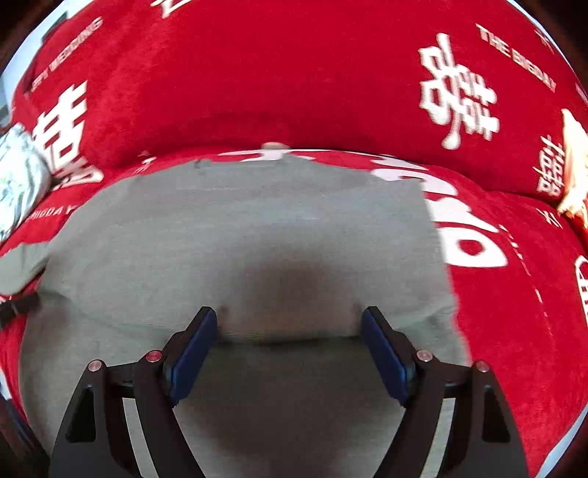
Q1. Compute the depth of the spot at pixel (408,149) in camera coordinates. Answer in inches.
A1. 11.9

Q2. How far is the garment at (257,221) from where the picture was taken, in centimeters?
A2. 19.9

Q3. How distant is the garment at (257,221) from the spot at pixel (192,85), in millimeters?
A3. 249

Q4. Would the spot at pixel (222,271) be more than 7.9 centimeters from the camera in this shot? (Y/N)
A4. Y.

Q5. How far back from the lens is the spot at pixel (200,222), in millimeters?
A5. 201

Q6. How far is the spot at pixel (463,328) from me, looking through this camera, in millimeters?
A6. 124

